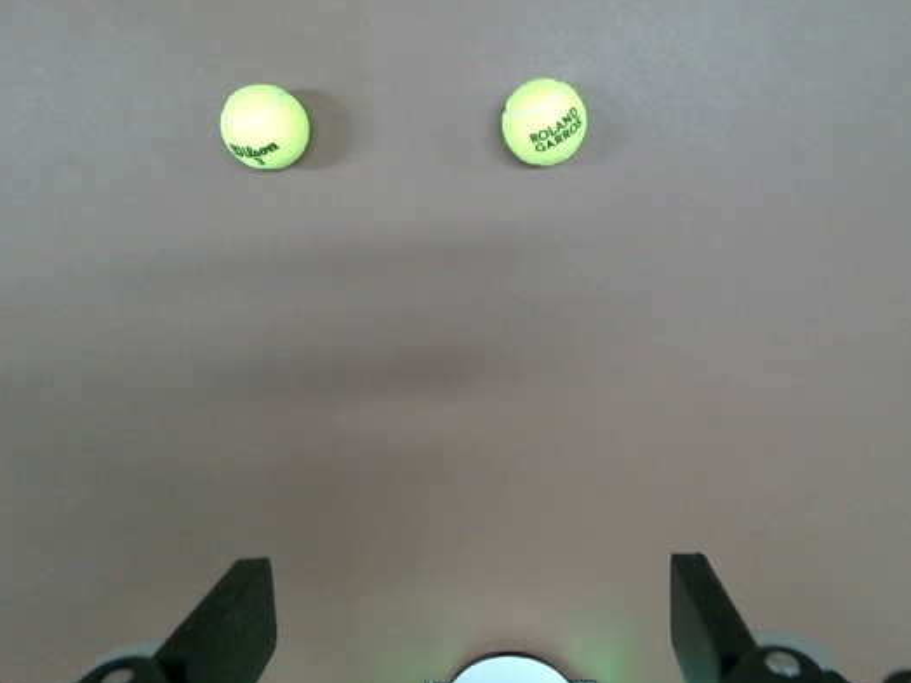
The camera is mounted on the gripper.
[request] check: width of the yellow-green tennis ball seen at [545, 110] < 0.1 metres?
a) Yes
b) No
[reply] a
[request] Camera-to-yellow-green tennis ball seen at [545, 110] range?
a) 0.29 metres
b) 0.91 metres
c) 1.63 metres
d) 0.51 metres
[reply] d
